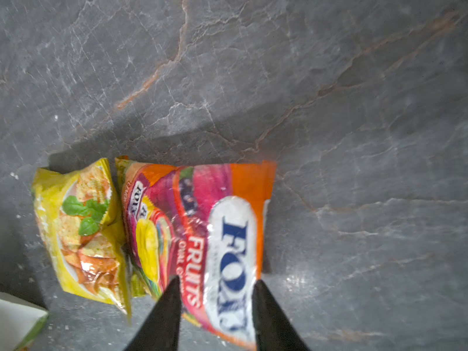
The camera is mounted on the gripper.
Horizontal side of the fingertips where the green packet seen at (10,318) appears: left
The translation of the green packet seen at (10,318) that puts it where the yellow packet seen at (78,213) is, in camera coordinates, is 6.1 inches to the right, 5.7 inches up and 3.7 inches back.
